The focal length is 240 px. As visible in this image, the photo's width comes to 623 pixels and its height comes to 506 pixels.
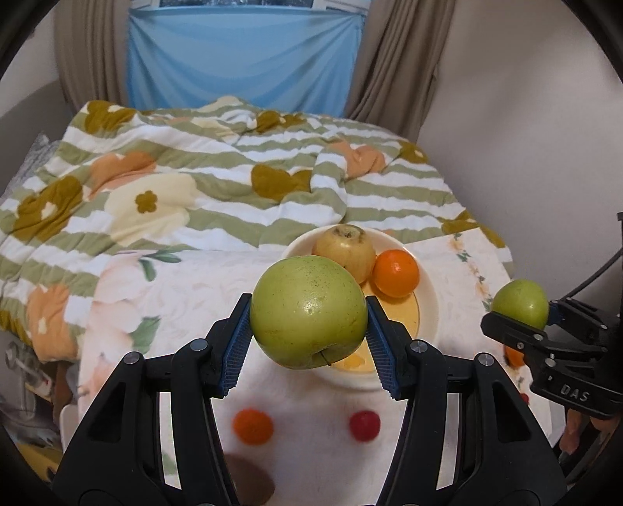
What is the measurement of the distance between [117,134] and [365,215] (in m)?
0.886

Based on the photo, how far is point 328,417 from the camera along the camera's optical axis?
7.20 inches

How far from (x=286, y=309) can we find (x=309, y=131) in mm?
947

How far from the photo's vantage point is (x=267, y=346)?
93 mm

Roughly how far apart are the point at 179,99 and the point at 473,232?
1.493 m

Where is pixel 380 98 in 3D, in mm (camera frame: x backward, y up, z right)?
(-1141, 779, 391)

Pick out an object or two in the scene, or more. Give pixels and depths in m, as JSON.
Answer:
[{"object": "green apple", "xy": [310, 311], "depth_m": 0.090}]

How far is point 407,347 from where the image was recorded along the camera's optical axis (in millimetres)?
74

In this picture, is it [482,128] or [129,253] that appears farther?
[482,128]

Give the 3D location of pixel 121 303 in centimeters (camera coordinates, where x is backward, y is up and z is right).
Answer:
(-21.0, -7.8, -22.2)

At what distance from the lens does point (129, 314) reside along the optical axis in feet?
0.673

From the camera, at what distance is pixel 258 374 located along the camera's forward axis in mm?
202

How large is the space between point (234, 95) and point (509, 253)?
146.7 centimetres

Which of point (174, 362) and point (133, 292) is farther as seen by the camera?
point (133, 292)

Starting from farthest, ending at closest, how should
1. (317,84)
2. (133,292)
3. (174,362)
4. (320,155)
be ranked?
(317,84) > (320,155) > (133,292) > (174,362)

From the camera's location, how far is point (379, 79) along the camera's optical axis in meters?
1.040

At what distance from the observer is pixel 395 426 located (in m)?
0.179

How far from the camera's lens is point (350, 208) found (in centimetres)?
68.9
